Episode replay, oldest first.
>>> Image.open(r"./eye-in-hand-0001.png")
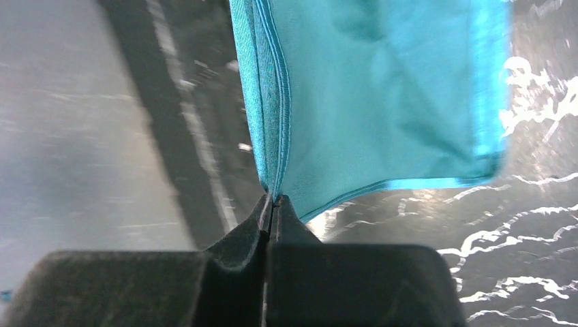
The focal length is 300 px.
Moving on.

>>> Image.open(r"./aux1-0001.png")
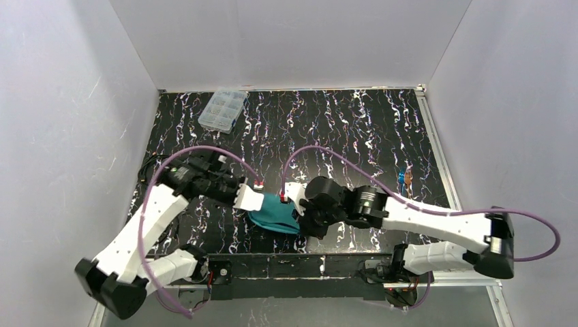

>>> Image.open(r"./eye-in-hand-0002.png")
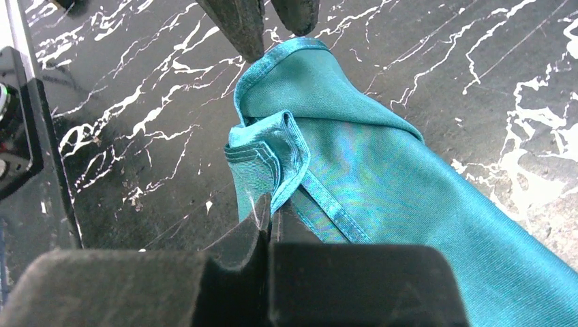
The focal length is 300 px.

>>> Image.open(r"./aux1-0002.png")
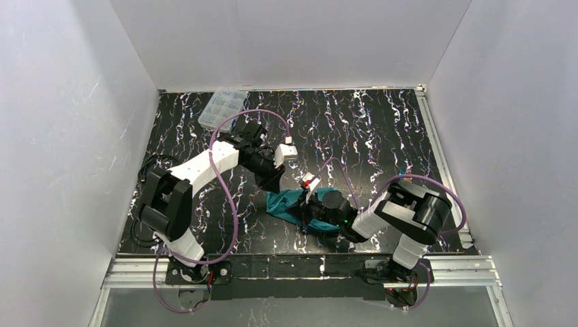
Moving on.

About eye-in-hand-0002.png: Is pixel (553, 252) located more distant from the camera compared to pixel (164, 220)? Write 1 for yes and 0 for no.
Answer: 0
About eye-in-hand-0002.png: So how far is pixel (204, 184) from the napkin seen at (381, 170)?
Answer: 112 mm
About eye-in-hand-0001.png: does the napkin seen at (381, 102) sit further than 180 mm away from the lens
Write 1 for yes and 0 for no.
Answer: 1
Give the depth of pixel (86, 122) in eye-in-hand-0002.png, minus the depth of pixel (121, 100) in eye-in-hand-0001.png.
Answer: -46 mm
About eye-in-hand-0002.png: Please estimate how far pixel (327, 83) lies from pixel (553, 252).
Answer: 129 mm
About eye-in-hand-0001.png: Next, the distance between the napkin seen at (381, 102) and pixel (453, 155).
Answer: 78 mm
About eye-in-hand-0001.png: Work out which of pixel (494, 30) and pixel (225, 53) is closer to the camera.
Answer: pixel (494, 30)
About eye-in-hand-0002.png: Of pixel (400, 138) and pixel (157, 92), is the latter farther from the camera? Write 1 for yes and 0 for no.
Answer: 1
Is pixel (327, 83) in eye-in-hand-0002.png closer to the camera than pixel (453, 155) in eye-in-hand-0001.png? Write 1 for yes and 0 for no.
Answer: 1
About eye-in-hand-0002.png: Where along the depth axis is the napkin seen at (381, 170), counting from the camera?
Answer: 156 mm
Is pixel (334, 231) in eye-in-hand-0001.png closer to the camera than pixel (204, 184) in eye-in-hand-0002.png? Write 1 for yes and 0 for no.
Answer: 0
